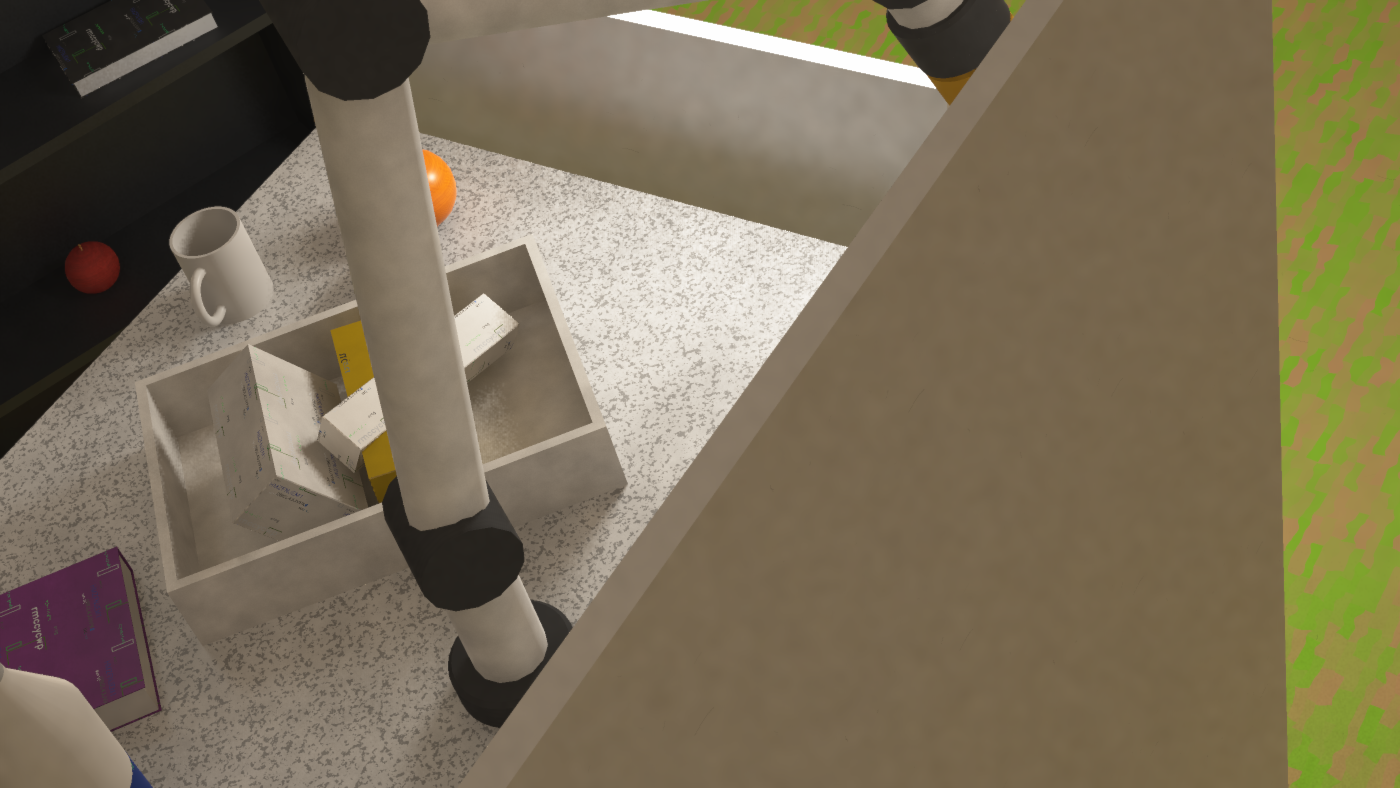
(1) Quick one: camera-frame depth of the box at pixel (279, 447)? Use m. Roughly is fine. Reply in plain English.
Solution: The camera is 1.7 m from the box at pixel (279, 447).
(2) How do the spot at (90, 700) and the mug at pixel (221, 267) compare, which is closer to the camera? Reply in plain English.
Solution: I'd say the spot at (90, 700).
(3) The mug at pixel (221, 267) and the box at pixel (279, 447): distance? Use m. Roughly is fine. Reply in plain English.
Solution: 0.3 m
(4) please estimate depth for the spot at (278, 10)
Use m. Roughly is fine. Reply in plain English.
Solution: About 1.2 m from the camera.
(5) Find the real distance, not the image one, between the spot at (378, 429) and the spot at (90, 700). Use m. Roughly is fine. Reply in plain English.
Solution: Estimated: 0.3 m.
